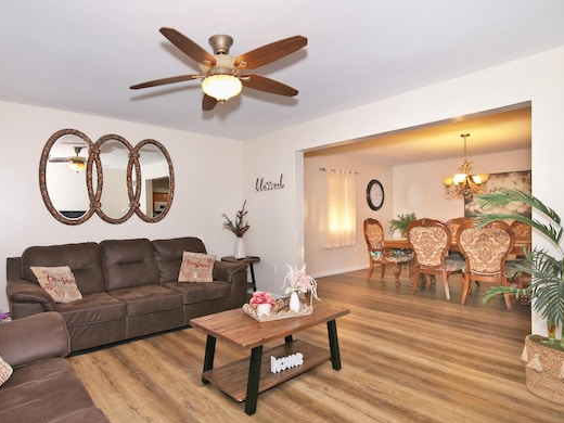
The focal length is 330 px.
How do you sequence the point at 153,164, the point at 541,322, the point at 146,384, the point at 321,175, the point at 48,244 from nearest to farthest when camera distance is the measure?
the point at 146,384
the point at 541,322
the point at 48,244
the point at 153,164
the point at 321,175

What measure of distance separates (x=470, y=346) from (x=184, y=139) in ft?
14.0

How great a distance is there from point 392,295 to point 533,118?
10.0 feet

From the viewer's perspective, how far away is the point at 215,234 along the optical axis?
5223 millimetres

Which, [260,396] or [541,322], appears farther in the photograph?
[541,322]

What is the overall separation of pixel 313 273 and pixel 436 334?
3143 mm

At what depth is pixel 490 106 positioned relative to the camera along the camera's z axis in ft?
10.0

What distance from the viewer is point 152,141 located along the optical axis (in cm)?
452

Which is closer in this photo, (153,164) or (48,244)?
(48,244)

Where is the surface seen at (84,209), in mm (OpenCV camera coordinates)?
(-2431, -20, 3926)

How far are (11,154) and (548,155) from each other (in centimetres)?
509

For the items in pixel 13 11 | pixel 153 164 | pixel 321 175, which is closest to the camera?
pixel 13 11

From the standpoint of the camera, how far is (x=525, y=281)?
4456 millimetres

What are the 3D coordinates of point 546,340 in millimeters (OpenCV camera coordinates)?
(1867, 915, 2525)

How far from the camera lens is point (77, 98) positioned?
3.38 meters

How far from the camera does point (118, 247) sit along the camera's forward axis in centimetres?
385

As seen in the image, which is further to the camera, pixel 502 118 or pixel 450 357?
pixel 502 118

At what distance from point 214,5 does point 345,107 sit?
2.34m

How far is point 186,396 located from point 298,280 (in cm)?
113

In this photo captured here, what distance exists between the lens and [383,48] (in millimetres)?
2636

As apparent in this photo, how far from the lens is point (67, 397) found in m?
1.45

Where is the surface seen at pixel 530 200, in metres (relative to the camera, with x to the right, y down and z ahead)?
(1.73, -0.08, 2.48)

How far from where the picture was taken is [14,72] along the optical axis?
2723 mm
